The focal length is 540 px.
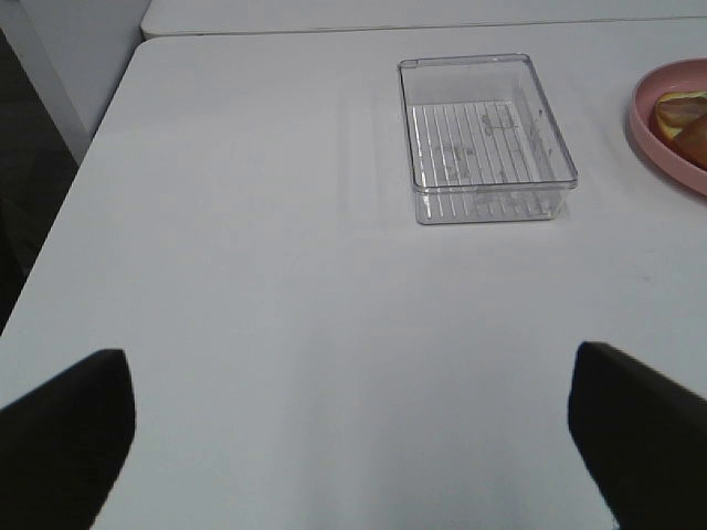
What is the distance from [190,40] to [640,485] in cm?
71.6

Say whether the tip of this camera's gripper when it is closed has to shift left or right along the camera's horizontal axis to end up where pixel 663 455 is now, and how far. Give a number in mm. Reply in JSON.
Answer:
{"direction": "right", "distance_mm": 51}

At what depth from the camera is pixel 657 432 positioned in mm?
92

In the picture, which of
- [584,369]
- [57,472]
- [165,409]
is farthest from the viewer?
[165,409]

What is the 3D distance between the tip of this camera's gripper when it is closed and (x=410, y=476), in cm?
25.3

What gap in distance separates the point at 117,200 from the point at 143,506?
28.2 cm

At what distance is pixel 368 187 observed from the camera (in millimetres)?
514

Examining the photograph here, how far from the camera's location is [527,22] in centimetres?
69.3

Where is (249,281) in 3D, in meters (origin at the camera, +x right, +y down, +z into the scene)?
(-0.084, 0.033, 0.446)

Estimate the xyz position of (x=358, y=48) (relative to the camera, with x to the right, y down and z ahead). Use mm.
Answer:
(9, -237, 672)

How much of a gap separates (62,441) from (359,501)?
0.907 ft

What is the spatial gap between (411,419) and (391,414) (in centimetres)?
1.3

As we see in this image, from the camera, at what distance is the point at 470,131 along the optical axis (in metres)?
0.56

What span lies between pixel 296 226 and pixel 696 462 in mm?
417

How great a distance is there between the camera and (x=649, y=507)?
3.73 inches

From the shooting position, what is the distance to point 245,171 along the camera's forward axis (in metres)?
0.53

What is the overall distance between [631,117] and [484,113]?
13.9cm

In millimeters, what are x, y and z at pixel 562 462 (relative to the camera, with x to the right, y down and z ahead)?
(133, 139, 345)

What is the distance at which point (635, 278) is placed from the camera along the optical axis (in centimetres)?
43.5

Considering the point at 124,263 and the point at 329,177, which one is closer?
the point at 124,263

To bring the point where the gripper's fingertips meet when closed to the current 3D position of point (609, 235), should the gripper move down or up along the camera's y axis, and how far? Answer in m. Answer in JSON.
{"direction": "up", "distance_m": 0.036}

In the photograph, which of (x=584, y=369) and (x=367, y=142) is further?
(x=367, y=142)

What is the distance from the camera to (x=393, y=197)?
0.50 metres

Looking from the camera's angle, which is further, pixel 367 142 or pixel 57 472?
pixel 367 142

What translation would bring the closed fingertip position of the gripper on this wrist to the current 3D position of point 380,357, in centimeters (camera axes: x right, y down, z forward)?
(2.1, 5.3, 27.6)

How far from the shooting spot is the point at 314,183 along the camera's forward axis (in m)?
0.52

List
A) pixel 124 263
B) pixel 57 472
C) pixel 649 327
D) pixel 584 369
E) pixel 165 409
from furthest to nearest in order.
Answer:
pixel 124 263
pixel 649 327
pixel 165 409
pixel 584 369
pixel 57 472
